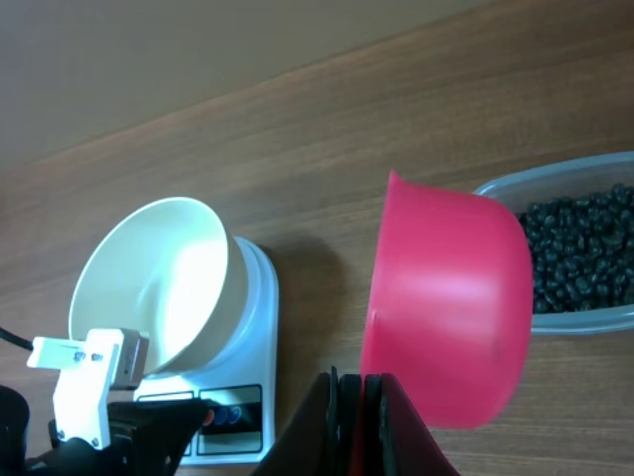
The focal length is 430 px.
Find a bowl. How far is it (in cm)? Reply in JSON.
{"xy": [151, 286], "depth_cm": 43.6}
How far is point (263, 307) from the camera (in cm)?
40.6
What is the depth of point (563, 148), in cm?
39.6
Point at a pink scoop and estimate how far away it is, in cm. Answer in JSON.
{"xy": [448, 317], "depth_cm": 11.1}
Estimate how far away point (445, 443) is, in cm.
32.7
